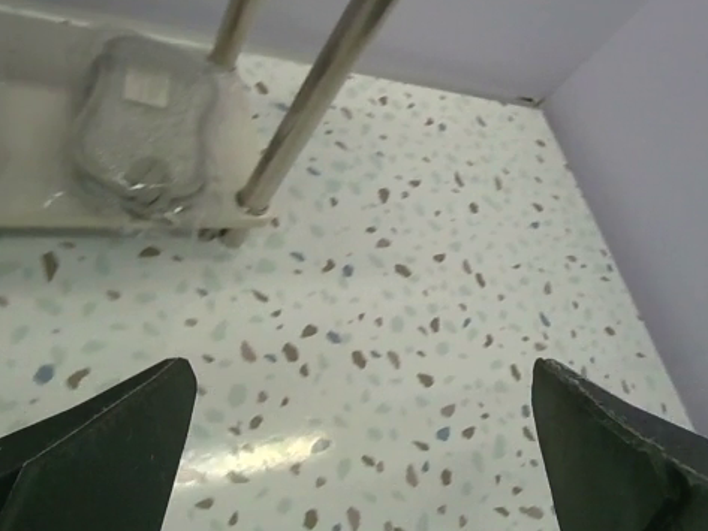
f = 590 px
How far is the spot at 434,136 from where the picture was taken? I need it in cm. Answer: about 80.2 centimetres
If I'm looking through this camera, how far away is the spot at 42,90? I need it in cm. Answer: about 48.1 centimetres
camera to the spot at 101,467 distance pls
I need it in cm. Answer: about 10.2 centimetres
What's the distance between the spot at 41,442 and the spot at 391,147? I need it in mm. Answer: about 686 millimetres
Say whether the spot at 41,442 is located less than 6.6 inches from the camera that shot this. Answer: yes
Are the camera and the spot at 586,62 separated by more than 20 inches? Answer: yes
